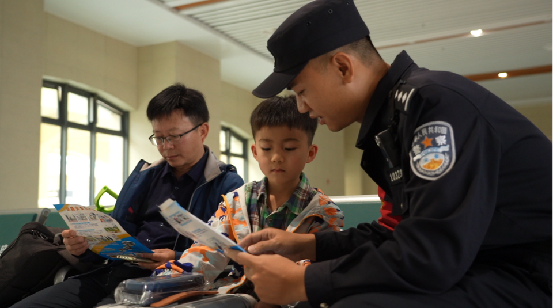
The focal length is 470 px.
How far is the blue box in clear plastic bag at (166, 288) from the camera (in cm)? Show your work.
Opposite edges: (114, 295), (209, 284)
Actual size ~ 30.7 cm
Size in the image = sqrt((209 - 114)**2 + (295 - 284)**2) = 96 px
Distance from the camera = focal length * actual size / size in the image = 470 * 30.7 / 96 = 150.3 cm
